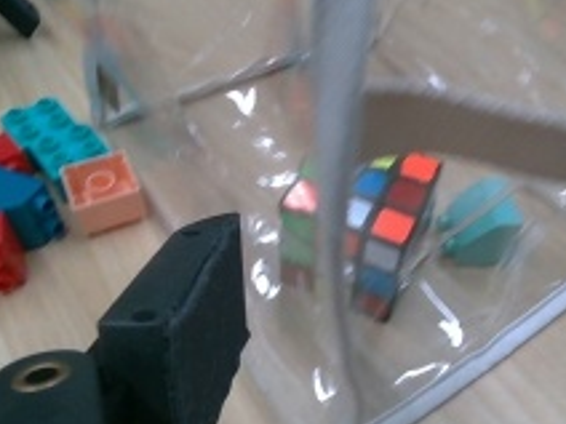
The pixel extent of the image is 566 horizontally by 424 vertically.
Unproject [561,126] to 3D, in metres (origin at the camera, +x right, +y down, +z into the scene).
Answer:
(0.056, -0.017, 0.110)

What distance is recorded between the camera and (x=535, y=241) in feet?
0.98

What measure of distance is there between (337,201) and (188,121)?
0.27 metres

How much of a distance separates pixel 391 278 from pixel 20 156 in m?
0.19

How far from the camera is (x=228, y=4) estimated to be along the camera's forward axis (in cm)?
46.2

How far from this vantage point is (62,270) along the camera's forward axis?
29.3 cm

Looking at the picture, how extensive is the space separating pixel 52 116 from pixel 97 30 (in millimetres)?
58

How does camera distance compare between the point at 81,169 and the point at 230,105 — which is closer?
the point at 81,169

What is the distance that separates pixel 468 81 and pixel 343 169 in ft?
1.07

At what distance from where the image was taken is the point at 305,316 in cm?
27.2

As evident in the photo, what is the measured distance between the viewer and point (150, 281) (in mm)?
81

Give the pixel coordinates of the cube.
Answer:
[385,222]

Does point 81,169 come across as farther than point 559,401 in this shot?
Yes

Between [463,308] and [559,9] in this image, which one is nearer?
[463,308]

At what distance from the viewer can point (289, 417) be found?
240mm

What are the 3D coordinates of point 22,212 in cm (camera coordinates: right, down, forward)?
(-11.7, 0.0, 28.2)

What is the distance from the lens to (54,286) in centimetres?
28.7

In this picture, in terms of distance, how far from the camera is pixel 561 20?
0.46 metres
